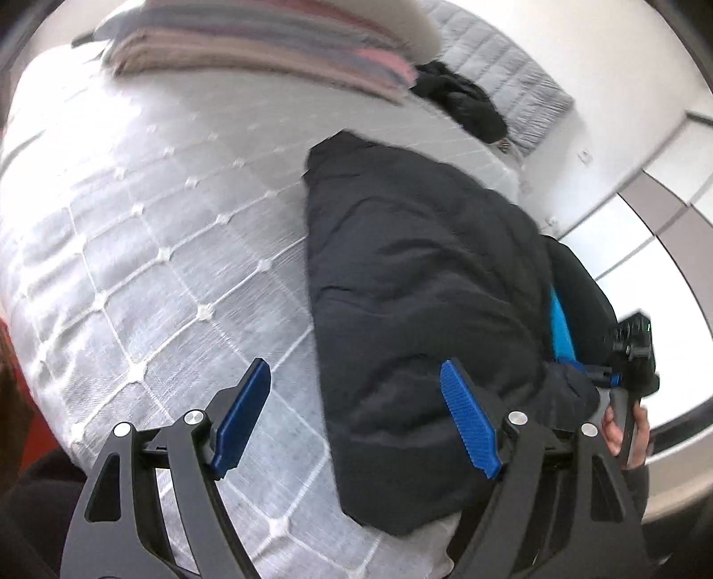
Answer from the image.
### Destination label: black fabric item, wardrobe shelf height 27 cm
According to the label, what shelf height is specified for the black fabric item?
The label specifies a shelf height of 27 cm.

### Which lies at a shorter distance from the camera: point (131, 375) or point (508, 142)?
point (131, 375)

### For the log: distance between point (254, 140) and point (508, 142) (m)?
1.552

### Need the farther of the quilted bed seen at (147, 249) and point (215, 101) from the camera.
point (215, 101)

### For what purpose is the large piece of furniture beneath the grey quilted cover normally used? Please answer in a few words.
Sleeping and resting

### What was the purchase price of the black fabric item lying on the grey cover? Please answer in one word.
Indeterminable

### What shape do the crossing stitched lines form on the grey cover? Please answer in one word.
Diamonds

